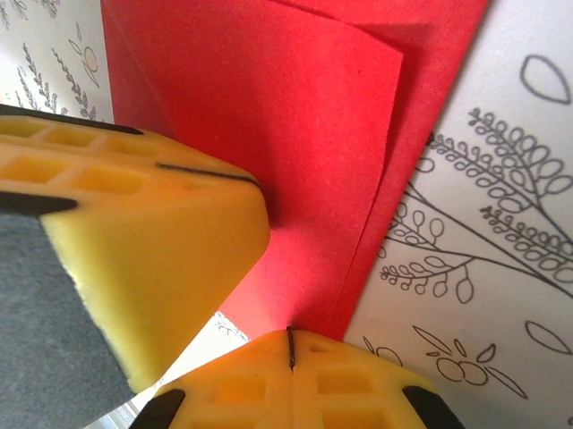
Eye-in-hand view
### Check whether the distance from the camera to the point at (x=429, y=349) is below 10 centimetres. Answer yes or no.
yes

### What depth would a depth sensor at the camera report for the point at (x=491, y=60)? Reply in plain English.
Seen from the camera, the point at (x=491, y=60) lies at a depth of 4.4 centimetres.

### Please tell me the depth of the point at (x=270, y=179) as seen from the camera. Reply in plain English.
The z-distance from the camera to the point at (x=270, y=179) is 7.5 centimetres.

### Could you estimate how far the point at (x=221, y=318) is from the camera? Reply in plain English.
The depth at the point at (x=221, y=318) is 11.6 centimetres.

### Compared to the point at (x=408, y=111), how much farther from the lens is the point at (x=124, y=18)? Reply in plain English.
Relative to the camera, the point at (x=124, y=18) is deeper than the point at (x=408, y=111) by 3.7 centimetres.

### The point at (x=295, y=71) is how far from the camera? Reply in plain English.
The image puts the point at (x=295, y=71) at a depth of 6.2 centimetres.

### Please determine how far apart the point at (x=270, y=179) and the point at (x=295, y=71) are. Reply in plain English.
distance from the point at (x=270, y=179) to the point at (x=295, y=71) is roughly 2.3 centimetres

